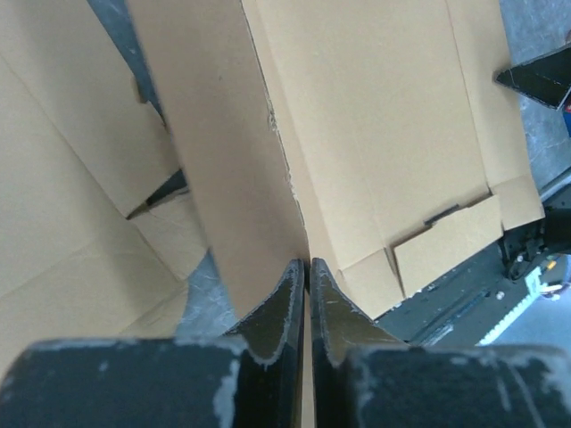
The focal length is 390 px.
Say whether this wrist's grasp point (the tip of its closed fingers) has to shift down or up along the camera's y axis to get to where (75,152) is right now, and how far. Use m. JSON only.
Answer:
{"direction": "up", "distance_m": 0.058}

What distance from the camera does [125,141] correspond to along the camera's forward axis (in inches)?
10.36

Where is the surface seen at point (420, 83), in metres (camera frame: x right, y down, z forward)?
(0.146, -0.141, 0.406)

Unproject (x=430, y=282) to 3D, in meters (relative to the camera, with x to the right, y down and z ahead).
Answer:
(0.161, 0.076, 0.417)

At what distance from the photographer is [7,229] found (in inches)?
9.50

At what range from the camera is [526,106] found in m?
0.50

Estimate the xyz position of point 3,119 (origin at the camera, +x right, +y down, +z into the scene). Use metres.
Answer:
(-0.165, -0.055, 0.236)

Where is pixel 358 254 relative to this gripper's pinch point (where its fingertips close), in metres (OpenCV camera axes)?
(0.063, 0.021, 0.225)

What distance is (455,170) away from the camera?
0.43 meters

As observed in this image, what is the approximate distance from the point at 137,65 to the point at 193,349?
289 millimetres

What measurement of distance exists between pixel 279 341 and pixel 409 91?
15.18 inches

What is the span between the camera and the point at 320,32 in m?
0.35

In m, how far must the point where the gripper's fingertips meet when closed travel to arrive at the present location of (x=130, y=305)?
0.18

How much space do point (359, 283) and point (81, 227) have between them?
0.797 feet

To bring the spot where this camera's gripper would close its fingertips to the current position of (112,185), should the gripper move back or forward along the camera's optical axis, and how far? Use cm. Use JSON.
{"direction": "forward", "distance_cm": 11.6}

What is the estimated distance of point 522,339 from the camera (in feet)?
1.65

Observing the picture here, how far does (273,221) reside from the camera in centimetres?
15.6

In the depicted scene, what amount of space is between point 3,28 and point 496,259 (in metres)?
0.52

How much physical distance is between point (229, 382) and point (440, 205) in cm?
43.3

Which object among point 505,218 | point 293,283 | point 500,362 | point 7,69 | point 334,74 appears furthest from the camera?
point 505,218

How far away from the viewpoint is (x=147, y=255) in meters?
0.28

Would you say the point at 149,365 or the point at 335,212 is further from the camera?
the point at 335,212

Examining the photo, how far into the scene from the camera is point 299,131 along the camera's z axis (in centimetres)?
34.1

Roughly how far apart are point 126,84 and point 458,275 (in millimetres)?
391

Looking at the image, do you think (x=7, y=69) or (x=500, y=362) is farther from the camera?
(x=7, y=69)

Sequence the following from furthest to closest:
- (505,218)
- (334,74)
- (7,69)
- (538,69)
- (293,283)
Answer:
(505,218) → (538,69) → (334,74) → (7,69) → (293,283)

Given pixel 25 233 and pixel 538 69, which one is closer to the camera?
pixel 25 233
